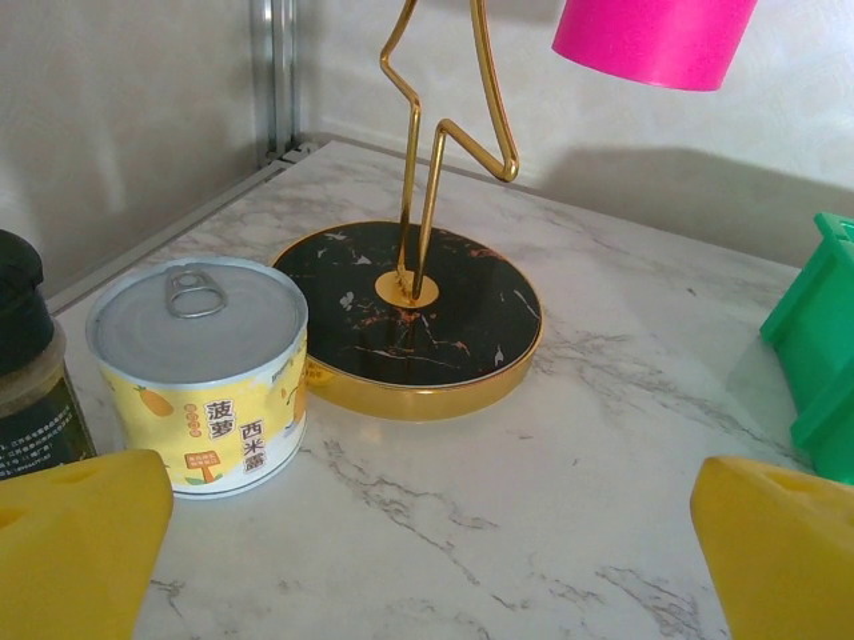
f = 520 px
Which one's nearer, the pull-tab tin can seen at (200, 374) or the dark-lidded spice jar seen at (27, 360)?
the dark-lidded spice jar
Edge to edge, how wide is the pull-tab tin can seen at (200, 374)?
68mm
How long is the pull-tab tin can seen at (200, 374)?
95mm
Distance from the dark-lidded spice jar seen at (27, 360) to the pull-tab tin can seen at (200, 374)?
46mm
